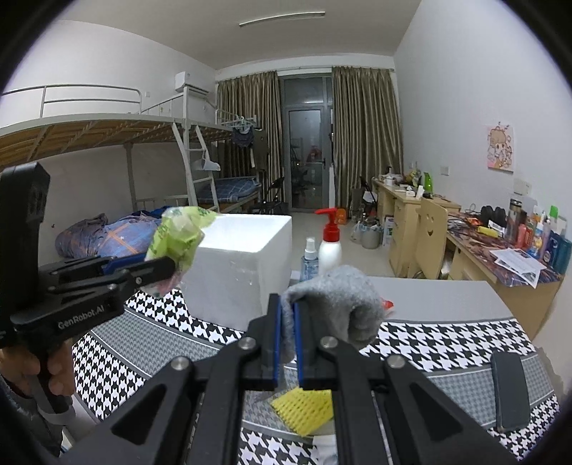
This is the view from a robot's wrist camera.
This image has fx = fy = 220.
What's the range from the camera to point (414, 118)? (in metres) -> Maybe 2.26 m.
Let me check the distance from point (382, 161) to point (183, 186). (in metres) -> About 3.22 m, straight-line.
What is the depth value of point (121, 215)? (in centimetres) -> 199 cm or so.
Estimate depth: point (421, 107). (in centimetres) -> 196 cm, roughly.
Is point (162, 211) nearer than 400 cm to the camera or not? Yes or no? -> Yes
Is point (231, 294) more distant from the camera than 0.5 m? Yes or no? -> No
